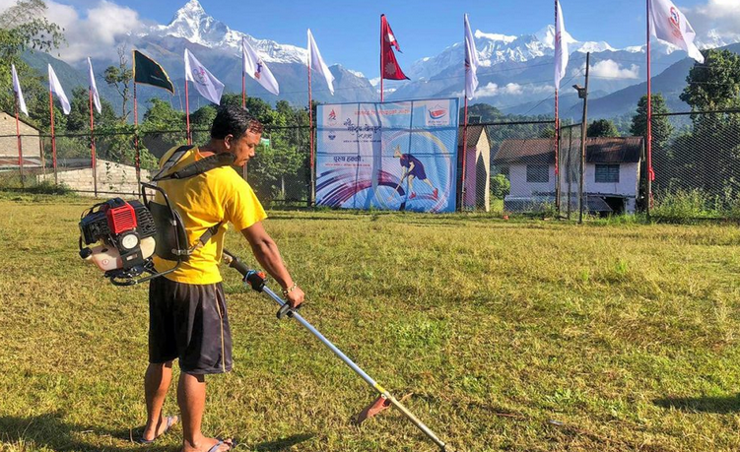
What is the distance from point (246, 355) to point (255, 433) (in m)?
1.18

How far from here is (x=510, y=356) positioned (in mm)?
4020

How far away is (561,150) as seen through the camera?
563 inches

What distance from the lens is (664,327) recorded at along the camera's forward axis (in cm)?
447

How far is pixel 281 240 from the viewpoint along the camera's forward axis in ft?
30.7

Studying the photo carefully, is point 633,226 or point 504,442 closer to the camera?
point 504,442

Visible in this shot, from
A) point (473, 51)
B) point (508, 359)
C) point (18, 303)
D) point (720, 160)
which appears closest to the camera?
point (508, 359)

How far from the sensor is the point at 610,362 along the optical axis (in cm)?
386

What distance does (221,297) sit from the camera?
9.03ft

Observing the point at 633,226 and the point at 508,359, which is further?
the point at 633,226

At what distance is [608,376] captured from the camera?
3627 mm

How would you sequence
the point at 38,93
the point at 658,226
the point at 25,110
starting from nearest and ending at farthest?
the point at 658,226 → the point at 25,110 → the point at 38,93

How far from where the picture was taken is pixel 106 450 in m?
2.89

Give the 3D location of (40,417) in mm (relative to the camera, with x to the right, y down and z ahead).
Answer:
(-2034, 1181, 3201)

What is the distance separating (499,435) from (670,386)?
4.49 ft

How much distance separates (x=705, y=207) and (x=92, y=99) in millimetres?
23367

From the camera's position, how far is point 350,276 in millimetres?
6535

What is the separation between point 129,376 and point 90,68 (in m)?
22.6

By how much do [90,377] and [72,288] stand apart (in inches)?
111

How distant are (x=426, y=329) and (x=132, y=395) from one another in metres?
2.40

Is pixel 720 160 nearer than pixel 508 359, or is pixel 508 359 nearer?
pixel 508 359

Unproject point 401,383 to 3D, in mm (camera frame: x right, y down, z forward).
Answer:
(220, 1100, 3615)

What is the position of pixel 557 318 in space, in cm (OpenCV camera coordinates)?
(174, 86, 480)
